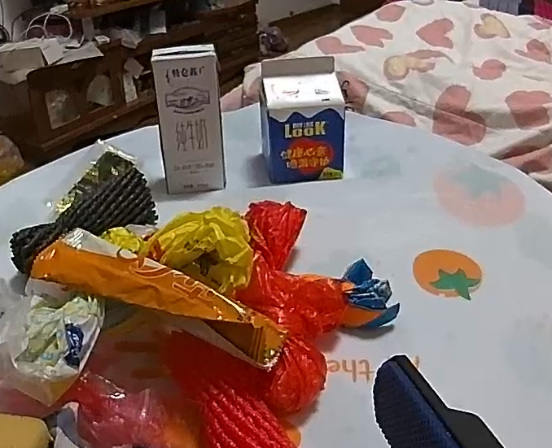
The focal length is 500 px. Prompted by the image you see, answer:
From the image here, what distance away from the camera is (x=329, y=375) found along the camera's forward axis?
0.942 ft

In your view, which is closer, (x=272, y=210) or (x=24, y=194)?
(x=272, y=210)

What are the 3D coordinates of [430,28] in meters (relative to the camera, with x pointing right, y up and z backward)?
(0.424, 0.501, -1.210)

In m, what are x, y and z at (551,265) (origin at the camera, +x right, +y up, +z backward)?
(0.223, -0.032, -0.358)

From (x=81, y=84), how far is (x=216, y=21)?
863 millimetres

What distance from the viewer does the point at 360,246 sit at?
1.279ft

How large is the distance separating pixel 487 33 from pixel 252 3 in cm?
168.9

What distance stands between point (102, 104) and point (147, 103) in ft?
0.796

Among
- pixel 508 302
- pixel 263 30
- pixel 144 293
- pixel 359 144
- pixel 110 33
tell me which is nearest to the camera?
pixel 144 293

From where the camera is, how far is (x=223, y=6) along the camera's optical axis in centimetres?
239.8

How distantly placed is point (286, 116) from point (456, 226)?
176 mm

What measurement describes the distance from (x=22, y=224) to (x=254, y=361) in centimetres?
28.0

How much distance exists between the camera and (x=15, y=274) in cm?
35.1

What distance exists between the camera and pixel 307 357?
0.861 ft

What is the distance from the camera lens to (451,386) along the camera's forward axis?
0.901 ft

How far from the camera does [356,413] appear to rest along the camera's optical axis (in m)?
0.264

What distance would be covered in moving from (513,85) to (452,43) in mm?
305

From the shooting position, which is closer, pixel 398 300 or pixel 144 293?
pixel 144 293

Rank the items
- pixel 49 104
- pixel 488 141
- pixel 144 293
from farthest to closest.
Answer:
pixel 49 104, pixel 488 141, pixel 144 293

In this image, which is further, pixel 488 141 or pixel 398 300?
pixel 488 141

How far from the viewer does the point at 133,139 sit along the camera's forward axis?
0.538 m

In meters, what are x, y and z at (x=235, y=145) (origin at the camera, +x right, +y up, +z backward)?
(-0.043, 0.085, -0.542)

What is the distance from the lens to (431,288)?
34.9cm
